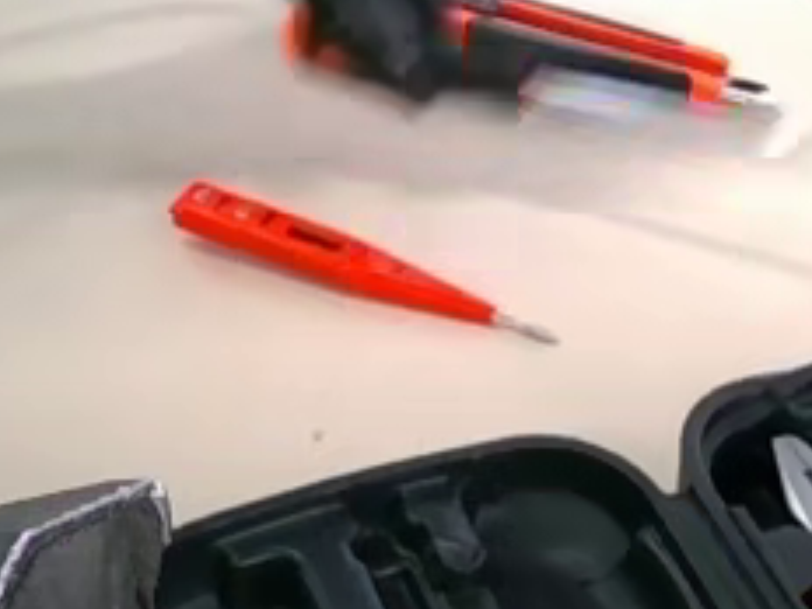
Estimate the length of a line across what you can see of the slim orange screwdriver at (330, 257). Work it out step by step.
True size ≈ 12.1 cm
Edge pixels: (175, 199), (555, 342)
Size in the image = √((555 − 175)² + (342 − 199)²) = 406 px
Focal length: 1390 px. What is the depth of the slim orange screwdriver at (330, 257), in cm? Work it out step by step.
Distance = focal length × true size / size in the image = 1390 × 12.1 / 406 = 41.4 cm
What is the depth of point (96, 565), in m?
0.089
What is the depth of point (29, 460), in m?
0.359
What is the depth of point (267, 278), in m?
0.415
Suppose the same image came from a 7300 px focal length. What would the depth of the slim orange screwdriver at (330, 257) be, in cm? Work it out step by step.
Distance = focal length × true size / size in the image = 7300 × 12.1 / 406 = 217.6 cm
